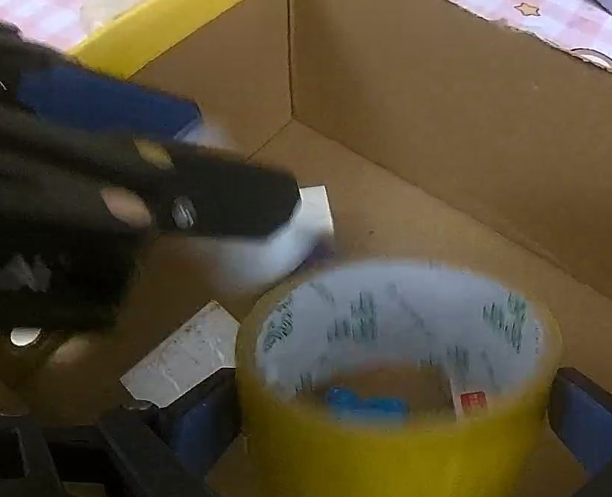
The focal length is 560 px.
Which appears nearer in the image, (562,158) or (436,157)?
(562,158)

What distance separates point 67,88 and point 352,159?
0.18m

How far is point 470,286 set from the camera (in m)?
0.15

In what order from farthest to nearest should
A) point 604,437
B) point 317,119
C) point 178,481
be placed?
1. point 317,119
2. point 604,437
3. point 178,481

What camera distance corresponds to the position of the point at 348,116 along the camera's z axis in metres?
0.28

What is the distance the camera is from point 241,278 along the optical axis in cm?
24.9

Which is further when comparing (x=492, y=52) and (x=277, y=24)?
(x=277, y=24)

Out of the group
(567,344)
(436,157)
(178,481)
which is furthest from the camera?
(436,157)

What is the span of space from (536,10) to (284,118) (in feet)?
0.76

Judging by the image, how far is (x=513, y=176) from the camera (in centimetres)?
22.6

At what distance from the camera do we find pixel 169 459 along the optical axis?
0.07 m

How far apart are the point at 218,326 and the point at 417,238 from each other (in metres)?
0.11

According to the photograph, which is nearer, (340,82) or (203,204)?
(203,204)

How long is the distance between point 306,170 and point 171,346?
122 millimetres

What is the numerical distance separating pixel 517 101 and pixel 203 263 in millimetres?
152

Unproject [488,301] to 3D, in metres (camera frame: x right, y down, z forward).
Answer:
(0.049, 0.015, 0.146)

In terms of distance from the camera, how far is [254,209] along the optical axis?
11.8 cm

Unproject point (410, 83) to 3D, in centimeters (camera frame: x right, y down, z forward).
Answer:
(4.3, -7.1, 23.1)

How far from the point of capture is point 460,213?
10.52 inches

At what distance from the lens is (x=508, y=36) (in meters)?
0.18

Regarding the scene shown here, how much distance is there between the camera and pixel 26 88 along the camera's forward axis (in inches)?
4.99

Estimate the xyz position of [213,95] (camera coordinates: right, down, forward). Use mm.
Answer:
(-42, -66, 239)

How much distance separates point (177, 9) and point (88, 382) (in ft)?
0.51
